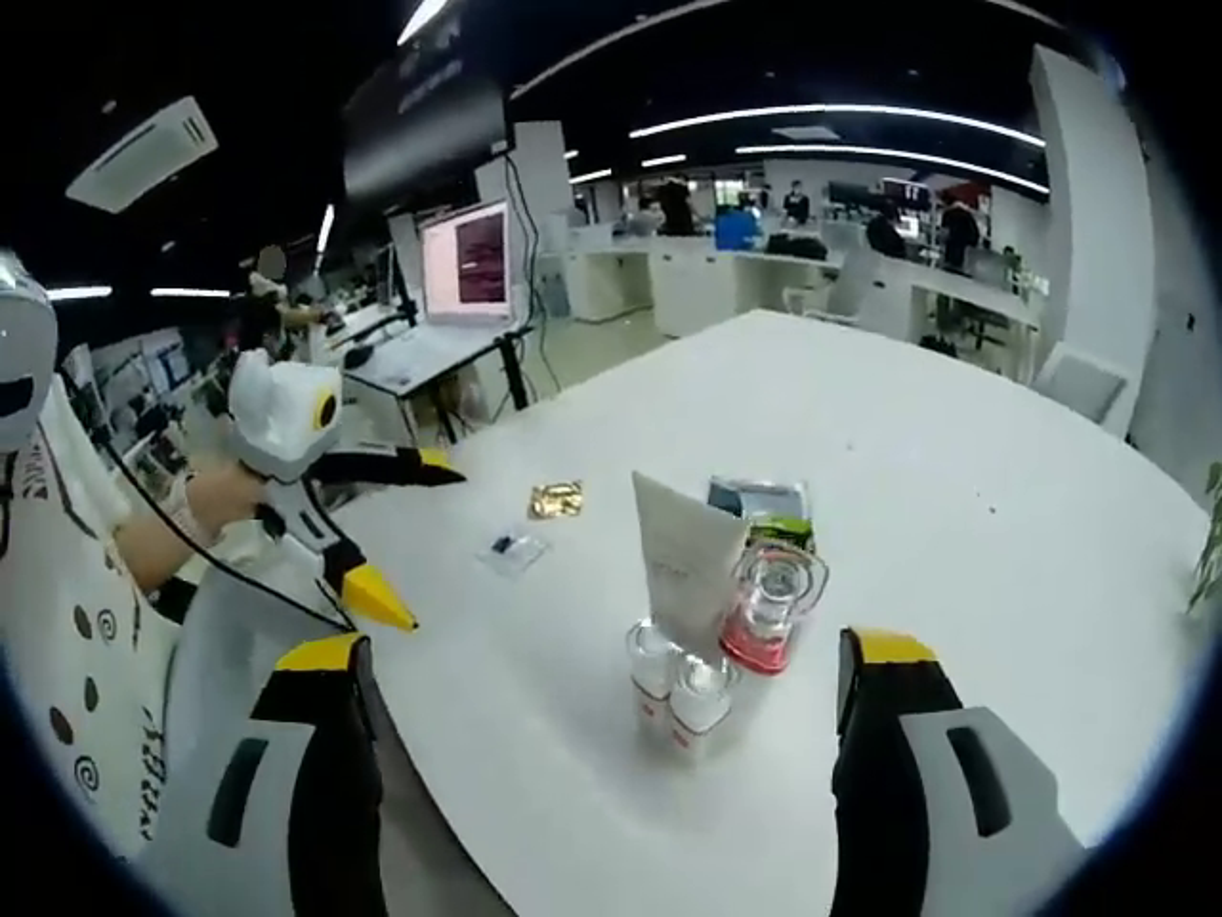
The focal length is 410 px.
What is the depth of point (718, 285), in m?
2.426
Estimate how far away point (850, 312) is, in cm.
161.9
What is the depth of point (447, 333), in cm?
75.6
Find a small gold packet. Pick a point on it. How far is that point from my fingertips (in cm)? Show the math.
Where the fingertips would meet: pixel (638, 624), depth ≈ 12.8 cm
Small gold packet: pixel (562, 497), depth ≈ 48.4 cm
Ahead = object depth − fingertip depth = 48.4 − 12.8 = 35.6 cm
Right of the fingertips ≈ -6.2 cm
Down from the fingertips ≈ -1.0 cm
Distance = √(ahead² + right² + down²) = √(35.6² + (-6.2)² + (-1.0)²) = 36.1 cm
